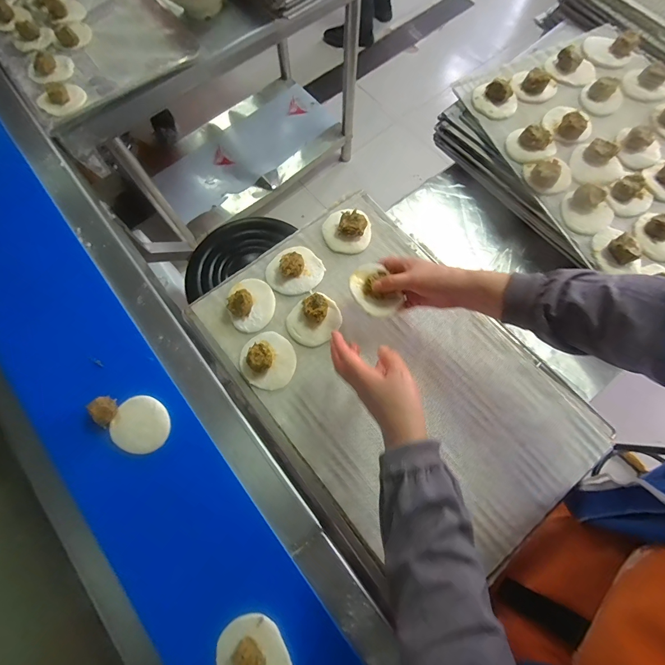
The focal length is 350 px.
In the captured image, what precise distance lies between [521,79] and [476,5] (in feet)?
6.75

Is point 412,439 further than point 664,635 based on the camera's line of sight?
Yes

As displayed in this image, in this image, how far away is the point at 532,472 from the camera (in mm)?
515

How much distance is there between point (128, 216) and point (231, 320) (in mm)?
1357

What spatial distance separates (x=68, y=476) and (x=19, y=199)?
1.795ft

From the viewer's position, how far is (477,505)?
0.51 m

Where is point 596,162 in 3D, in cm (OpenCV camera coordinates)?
(48.0, -30.9, 62.8)

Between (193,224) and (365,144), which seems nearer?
(193,224)

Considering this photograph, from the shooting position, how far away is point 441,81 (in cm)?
193.3

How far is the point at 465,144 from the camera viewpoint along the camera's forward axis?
68.4cm

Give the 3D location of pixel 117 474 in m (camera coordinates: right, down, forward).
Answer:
(-0.366, 0.241, 0.588)

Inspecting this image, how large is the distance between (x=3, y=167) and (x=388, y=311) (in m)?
0.82

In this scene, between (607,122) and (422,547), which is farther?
(607,122)

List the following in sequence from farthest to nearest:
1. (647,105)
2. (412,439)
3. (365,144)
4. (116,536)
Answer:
(365,144) > (647,105) > (116,536) > (412,439)

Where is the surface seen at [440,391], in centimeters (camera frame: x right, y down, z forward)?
(17.2, 9.3, 55.0)

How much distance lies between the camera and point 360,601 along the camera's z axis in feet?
1.52

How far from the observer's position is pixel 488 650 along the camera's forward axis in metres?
0.27

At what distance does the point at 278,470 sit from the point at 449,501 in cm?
27.4

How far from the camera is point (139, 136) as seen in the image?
1.59 m

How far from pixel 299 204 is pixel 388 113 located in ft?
2.50

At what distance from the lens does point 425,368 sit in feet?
1.83

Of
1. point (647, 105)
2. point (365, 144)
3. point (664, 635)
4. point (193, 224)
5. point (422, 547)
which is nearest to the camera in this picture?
point (664, 635)

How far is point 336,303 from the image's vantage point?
0.59 m
